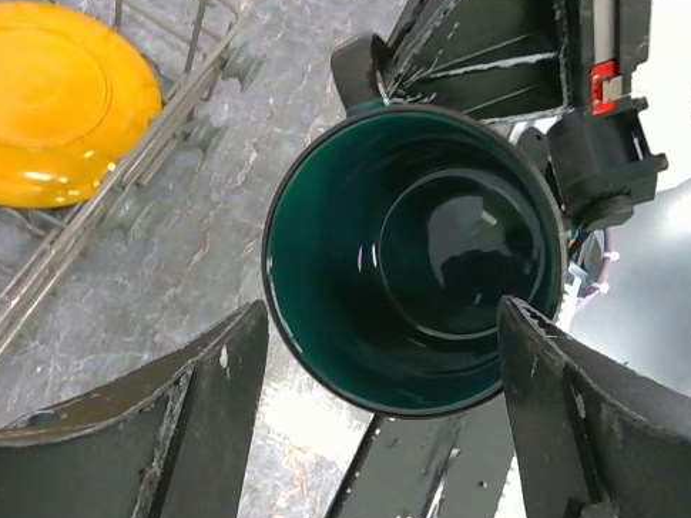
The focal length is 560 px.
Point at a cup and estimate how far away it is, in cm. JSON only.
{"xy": [411, 218], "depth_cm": 20.5}
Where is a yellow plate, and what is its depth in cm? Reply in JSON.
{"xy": [40, 94], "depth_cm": 34.1}
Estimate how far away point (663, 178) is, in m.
0.395
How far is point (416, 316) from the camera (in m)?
0.203
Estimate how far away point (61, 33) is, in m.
0.360
